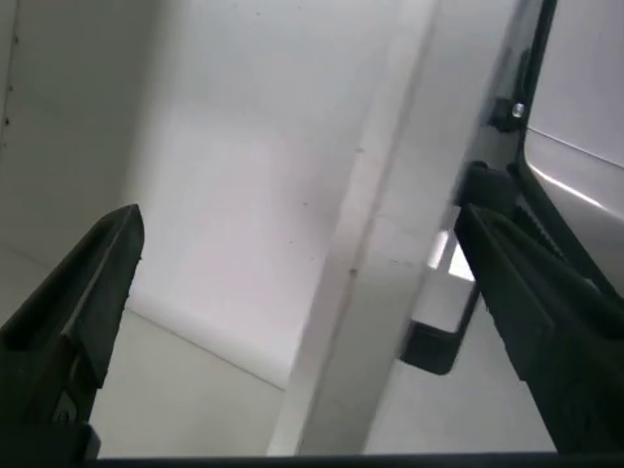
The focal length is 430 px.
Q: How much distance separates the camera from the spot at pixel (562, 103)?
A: It's 386 mm away.
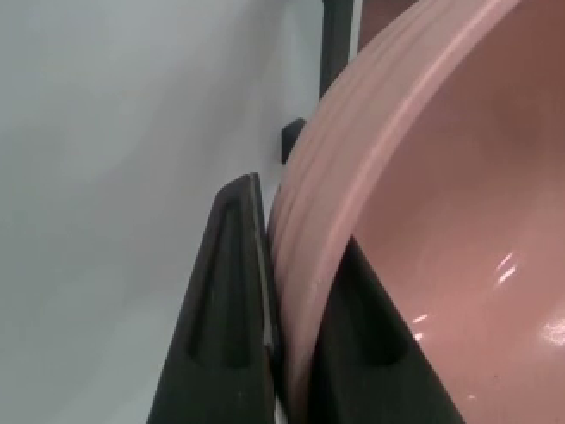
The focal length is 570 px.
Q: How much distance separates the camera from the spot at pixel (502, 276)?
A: It's 163 mm away.
